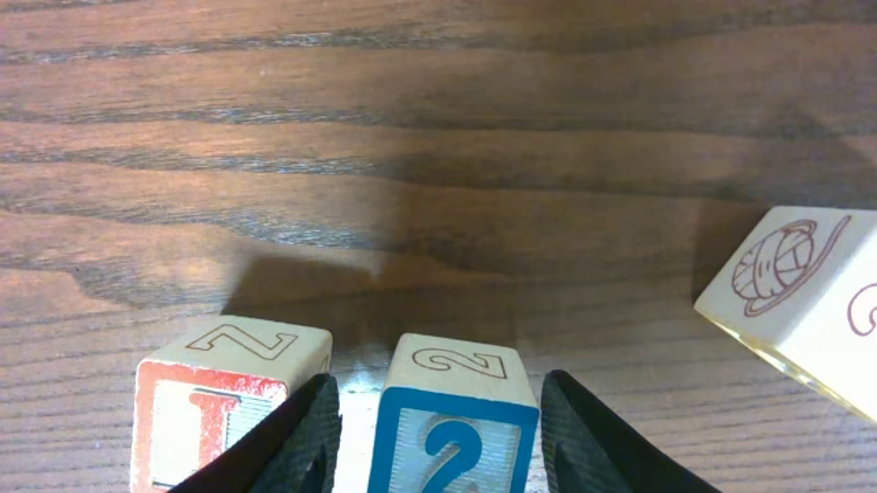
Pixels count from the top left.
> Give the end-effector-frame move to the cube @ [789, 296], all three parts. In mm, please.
right: 66 mm, up: 29 mm, back: 1 mm
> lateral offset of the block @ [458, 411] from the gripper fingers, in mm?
right: 5 mm
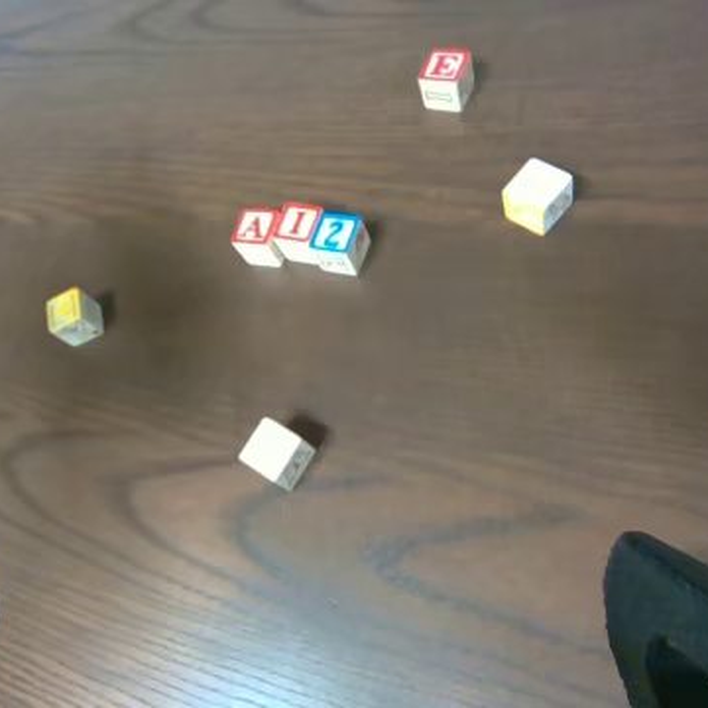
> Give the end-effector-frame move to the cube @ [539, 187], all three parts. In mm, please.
right: 153 mm, up: 0 mm, forward: 326 mm
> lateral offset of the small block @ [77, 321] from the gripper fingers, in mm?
left: 163 mm
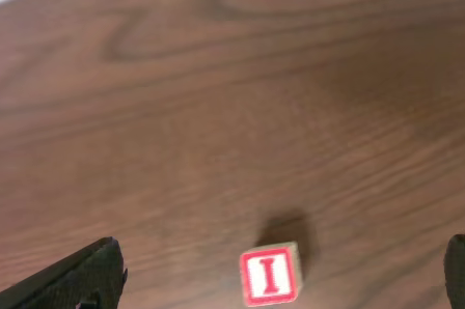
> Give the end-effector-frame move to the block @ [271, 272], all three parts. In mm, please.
left: 4 mm, down: 80 mm, forward: 74 mm
